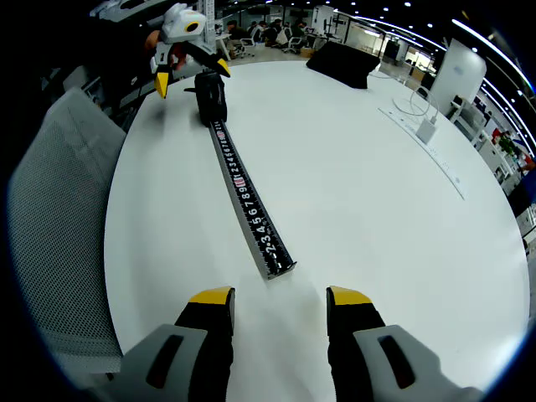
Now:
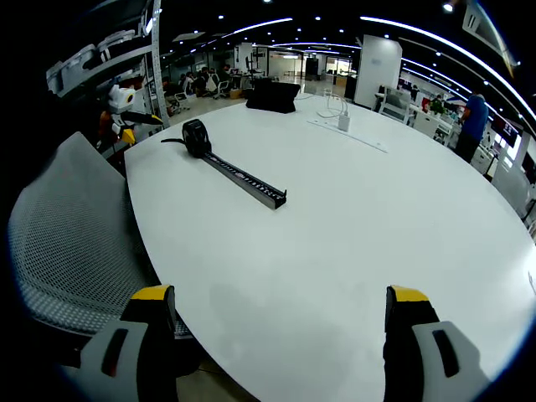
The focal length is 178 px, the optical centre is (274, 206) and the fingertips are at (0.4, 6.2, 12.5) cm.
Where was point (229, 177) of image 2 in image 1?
[222, 169]
